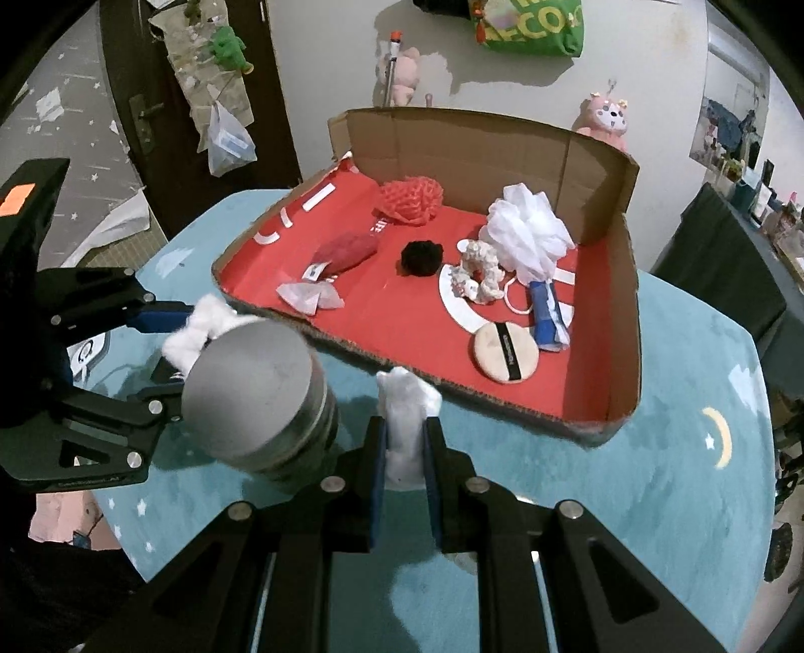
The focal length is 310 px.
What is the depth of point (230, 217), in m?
0.445
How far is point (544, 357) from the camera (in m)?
0.237
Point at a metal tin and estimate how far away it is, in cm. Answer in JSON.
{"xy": [252, 387], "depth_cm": 9.5}
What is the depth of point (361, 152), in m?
0.358
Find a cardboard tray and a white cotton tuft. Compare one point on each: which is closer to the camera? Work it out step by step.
Cardboard tray: pixel (623, 351), depth ≈ 17.5 cm
White cotton tuft: pixel (408, 402), depth ≈ 12.2 cm
Compare the depths: 12.2 < 17.5
Closer: white cotton tuft
